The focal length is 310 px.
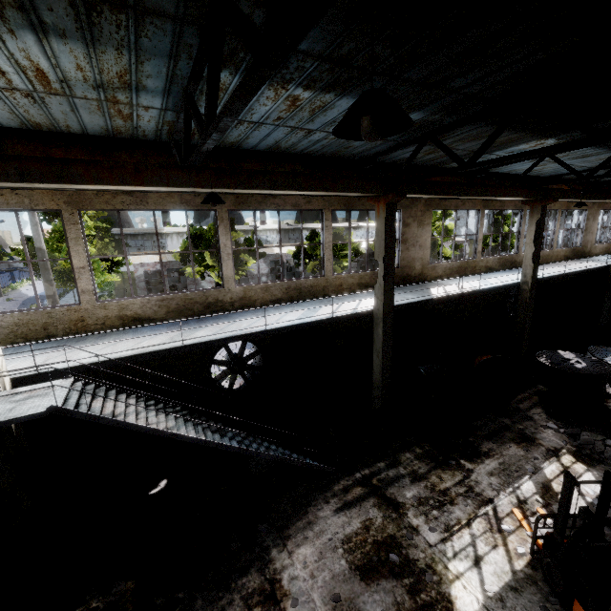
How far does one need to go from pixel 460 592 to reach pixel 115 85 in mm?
11599

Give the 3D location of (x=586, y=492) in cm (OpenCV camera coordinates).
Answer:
(723, 480, 785)

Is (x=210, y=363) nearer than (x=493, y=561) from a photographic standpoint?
No

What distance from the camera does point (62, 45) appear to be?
14.9 ft

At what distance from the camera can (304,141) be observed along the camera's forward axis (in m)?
9.61

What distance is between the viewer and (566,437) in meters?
9.87

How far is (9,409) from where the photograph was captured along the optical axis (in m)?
5.14

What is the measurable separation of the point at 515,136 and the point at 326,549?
1327 cm

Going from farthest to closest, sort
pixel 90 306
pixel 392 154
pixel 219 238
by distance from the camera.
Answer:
pixel 392 154, pixel 219 238, pixel 90 306

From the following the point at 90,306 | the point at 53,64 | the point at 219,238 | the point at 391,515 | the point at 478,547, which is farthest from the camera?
the point at 219,238

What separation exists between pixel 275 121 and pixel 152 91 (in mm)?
2958

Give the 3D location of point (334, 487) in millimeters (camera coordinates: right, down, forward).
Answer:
(791, 4939, 8297)

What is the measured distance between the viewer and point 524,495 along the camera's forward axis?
784 cm

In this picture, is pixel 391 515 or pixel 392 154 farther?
pixel 392 154

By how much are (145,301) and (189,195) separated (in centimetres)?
357

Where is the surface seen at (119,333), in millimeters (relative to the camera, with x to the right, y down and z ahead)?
(-5485, 832, 9023)

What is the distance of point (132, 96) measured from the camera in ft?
20.4

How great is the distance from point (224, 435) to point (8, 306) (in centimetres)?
4364

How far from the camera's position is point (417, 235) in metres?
14.4

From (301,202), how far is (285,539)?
10.1 metres

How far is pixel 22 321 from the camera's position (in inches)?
322

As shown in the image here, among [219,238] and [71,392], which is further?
[219,238]

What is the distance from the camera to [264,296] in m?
11.4
